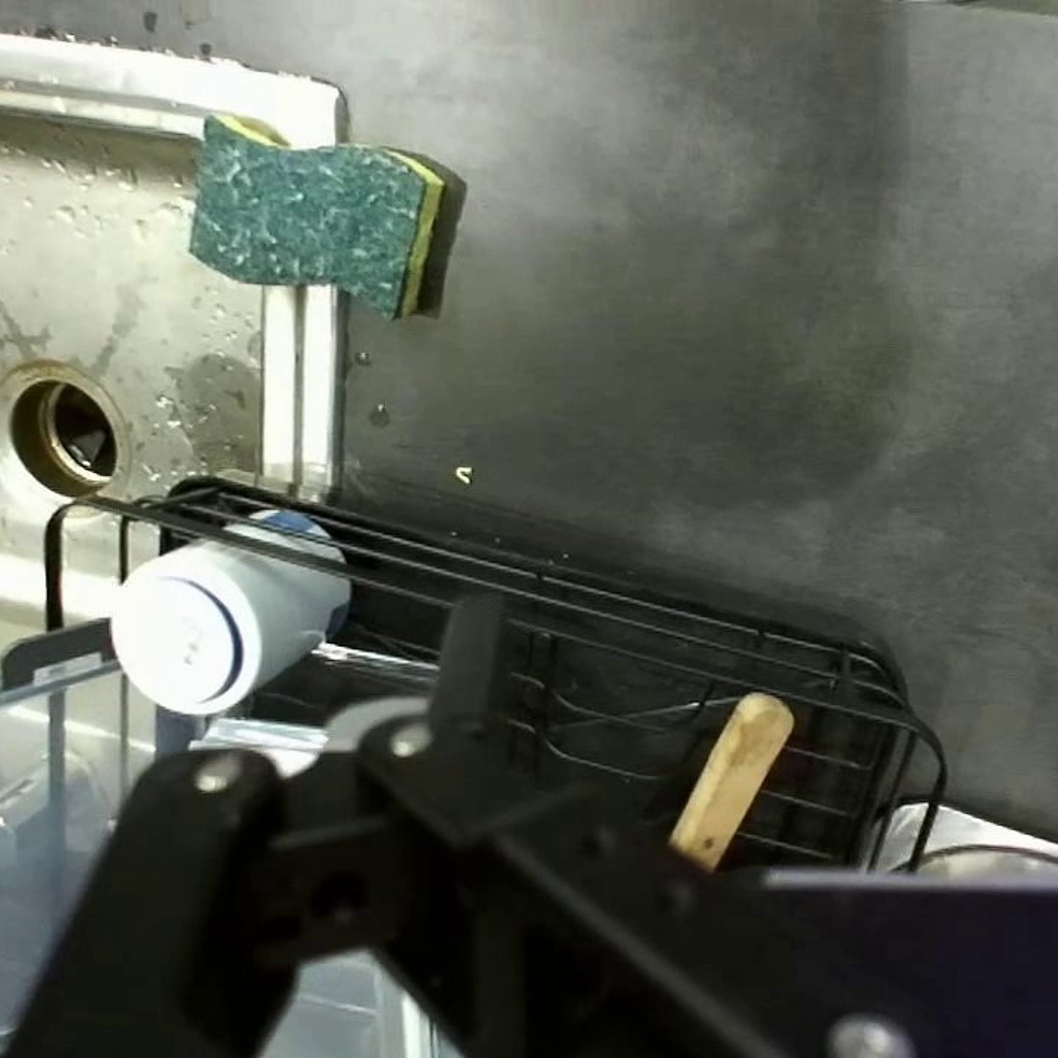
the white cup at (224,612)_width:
82 millimetres
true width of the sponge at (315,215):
64 millimetres
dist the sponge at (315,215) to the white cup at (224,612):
189 millimetres
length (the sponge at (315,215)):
111 millimetres
